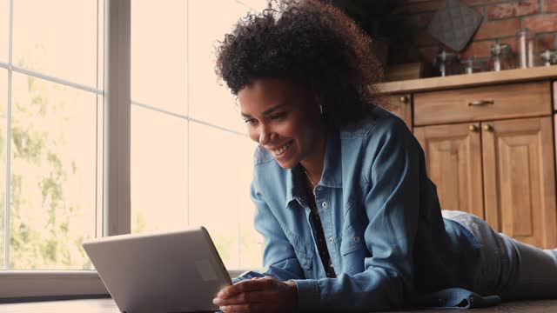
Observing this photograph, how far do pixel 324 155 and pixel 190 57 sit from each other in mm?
1845

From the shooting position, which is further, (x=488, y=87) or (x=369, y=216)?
(x=488, y=87)

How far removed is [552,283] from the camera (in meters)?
2.18

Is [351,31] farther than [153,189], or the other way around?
[153,189]

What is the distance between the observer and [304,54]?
1.78 meters

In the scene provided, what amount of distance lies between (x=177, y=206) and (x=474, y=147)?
1.61 m

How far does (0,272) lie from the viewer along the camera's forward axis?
2389 mm

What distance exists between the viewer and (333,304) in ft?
5.00

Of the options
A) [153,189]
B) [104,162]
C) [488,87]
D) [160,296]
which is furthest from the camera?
[488,87]

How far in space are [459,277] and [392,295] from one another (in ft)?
1.17

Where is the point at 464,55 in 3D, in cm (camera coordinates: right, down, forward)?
(109, -60, 469)

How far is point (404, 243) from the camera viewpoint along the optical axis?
160cm

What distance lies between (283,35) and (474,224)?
773 millimetres

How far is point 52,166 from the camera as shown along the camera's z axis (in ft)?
9.80

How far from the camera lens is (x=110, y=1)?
2891 mm

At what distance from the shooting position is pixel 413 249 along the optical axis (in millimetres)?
1733

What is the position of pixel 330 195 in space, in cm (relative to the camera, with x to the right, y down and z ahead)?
(12, 9, 182)

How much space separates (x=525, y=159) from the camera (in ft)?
13.3

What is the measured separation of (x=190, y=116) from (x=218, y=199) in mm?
482

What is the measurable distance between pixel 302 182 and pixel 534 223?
7.99 feet

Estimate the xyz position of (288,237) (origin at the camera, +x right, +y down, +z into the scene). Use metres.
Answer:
(0.02, 0.20, 1.95)

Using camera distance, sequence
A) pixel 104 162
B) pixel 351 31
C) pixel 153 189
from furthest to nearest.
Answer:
pixel 153 189 > pixel 104 162 > pixel 351 31

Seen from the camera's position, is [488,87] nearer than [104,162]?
No
